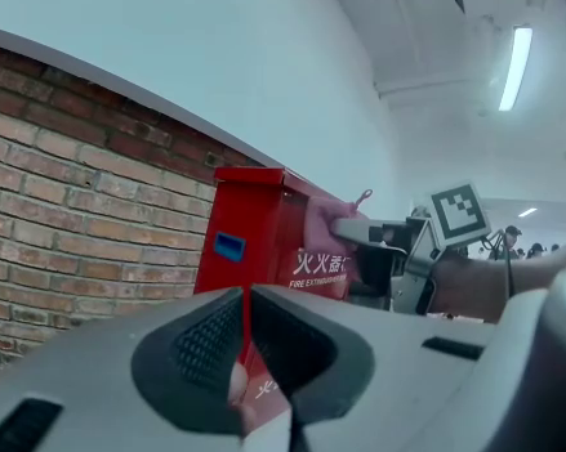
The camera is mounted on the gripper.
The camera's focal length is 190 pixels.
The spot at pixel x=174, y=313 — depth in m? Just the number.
0.076
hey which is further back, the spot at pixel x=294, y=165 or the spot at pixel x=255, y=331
spot at pixel x=294, y=165
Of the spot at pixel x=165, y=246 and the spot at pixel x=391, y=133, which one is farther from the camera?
spot at pixel x=391, y=133
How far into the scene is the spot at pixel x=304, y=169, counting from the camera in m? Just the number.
0.827
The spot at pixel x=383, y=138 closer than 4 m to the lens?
yes
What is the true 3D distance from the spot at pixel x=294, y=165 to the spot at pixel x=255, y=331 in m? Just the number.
0.725
